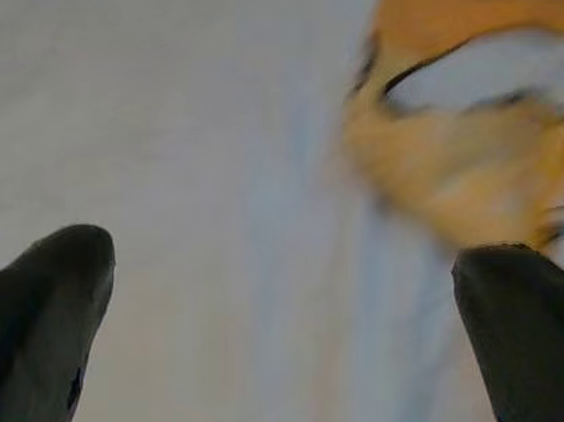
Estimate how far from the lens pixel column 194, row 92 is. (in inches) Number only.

16.8

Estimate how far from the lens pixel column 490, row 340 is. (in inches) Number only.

3.7

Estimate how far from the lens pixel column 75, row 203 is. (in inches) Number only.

14.3

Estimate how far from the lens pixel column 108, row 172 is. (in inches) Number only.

14.9

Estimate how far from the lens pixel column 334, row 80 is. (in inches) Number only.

15.2

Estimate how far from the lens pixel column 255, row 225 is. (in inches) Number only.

12.0

